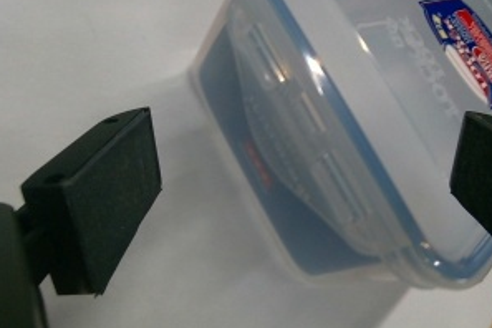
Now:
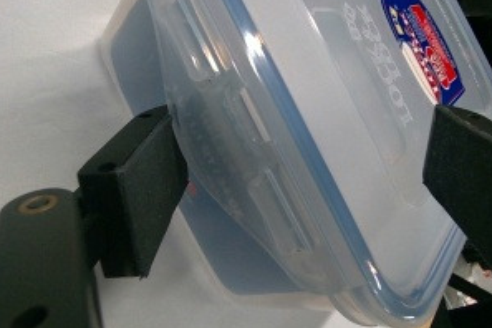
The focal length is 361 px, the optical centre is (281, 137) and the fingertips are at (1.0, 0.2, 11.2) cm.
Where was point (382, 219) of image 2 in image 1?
[432, 199]
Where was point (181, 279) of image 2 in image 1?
[261, 265]
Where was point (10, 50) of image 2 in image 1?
[130, 80]
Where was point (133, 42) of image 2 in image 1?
[216, 66]
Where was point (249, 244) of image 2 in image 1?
[318, 224]
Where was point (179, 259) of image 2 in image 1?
[260, 246]
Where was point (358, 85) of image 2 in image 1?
[401, 84]
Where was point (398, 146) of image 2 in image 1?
[442, 134]
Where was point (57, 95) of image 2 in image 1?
[162, 111]
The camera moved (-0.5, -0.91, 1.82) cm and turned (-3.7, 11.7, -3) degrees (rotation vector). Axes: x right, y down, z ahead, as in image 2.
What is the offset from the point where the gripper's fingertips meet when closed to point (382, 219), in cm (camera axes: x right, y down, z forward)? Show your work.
Match in image 1: (432, 199)
Lens distortion: small
Corrected for the turn = (432, 199) rotated by (3.7, -11.7, 3) degrees = (348, 178)
Shift in y = 178 - 219 = -41 px
Pixels from centre = 178 - 137 = 41 px
Depth = (focal length * move down - pixels from centre * move ahead) / shift = (361 * (-0.91) - 41 * 1.82) / (-41) = (-328.51 - 74.62) / (-41) = -403.13 / (-41) = 9.8 cm
Right of the camera = (x - centre x) * depth / focal length = (382 - 281) * 9.8 / 361 = 2.7 cm
Down from the camera = (y - centre y) * depth / focal length = (219 - 137) * 9.8 / 361 = 2.2 cm
From the fingertips = (right, down, depth) - fingertips = (2.7, 2.2, 9.8) - (1.0, 0.2, 11.2) = (1.7, 2.0, -1.4) cm
If I closed now, would that point be between the fingertips? maybe
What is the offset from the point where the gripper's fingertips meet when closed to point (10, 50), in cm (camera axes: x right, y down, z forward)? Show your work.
Match in image 1: (130, 80)
Lens distortion: small
Corrected for the turn = (130, 80) rotated by (3.7, -11.7, 3) degrees = (35, 36)
Shift in x = 35 - 10 = 25 px
Pixels from centre = 35 - 281 = -246 px
Depth = (focal length * move right - pixels from centre * move ahead) / shift = (361 * (-0.5) - (-246) * 1.82) / 25 = (-180.5 - (-447.72)) / 25 = 267.22 / 25 = 10.7 cm
Right of the camera = (x - centre x) * depth / focal length = (10 - 281) * 10.7 / 361 = -8.0 cm
Down from the camera = (y - centre y) * depth / focal length = (50 - 137) * 10.7 / 361 = -2.6 cm
From the fingertips = (right, down, depth) - fingertips = (-8.0, -2.6, 10.7) - (1.0, 0.2, 11.2) = (-9.0, -2.8, -0.5) cm
If I closed now, would that point be between the fingertips? no
